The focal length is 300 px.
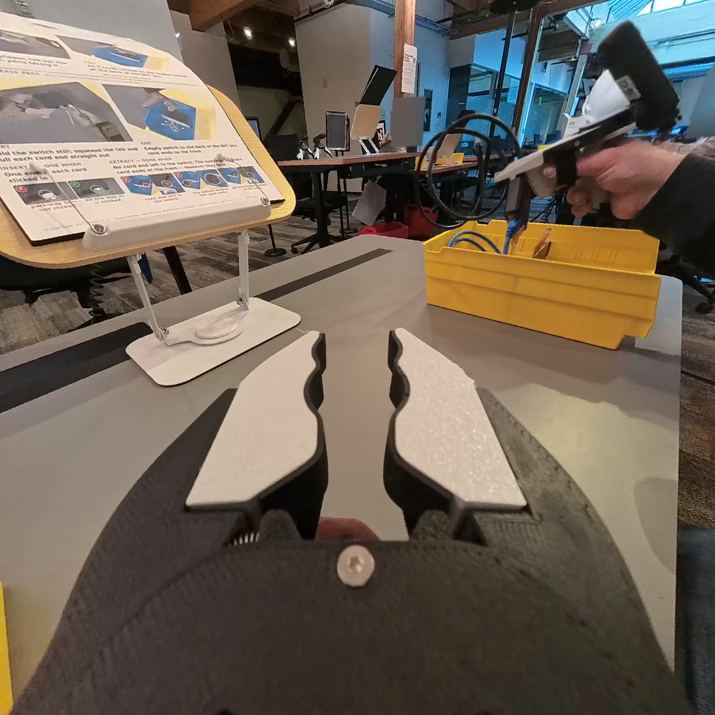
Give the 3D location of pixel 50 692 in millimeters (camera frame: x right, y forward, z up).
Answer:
(-41, 40, -45)

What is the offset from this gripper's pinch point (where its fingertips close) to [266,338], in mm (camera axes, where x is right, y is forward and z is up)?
(-137, 307, 18)

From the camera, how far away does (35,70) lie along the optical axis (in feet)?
1.070

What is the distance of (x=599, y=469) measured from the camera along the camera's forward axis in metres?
0.249

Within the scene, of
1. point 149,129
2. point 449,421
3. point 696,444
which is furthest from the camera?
point 696,444

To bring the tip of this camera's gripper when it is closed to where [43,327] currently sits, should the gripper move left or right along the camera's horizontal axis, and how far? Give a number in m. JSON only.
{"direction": "left", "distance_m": 2.197}

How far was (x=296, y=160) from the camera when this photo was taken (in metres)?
2.481

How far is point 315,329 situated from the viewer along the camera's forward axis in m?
0.471

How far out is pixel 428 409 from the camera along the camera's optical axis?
0.278 feet

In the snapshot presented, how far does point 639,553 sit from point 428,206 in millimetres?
3963

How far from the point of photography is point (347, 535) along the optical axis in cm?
21.6

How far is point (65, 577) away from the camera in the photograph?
0.204m

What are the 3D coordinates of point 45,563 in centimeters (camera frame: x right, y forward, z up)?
(-22.0, 21.2, -14.5)

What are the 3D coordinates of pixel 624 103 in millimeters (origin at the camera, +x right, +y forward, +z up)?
(1114, 1252, 1059)

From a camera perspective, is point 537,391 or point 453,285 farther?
point 453,285

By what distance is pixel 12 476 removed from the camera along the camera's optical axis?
273mm

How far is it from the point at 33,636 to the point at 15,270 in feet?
6.046

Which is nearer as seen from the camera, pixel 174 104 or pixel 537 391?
pixel 537 391

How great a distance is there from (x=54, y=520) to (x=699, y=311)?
111.25 inches

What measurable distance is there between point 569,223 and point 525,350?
159.2 centimetres

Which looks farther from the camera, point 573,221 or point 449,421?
point 573,221

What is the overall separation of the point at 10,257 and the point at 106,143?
0.169 meters

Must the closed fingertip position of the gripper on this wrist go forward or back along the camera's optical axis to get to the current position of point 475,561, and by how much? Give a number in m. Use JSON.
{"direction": "back", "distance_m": 0.093}

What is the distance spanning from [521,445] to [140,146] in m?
0.493

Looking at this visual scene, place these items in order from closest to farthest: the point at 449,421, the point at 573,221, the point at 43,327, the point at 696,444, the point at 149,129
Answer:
the point at 449,421
the point at 149,129
the point at 696,444
the point at 573,221
the point at 43,327

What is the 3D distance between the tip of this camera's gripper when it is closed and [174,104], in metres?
0.481

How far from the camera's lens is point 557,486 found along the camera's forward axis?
0.065 m
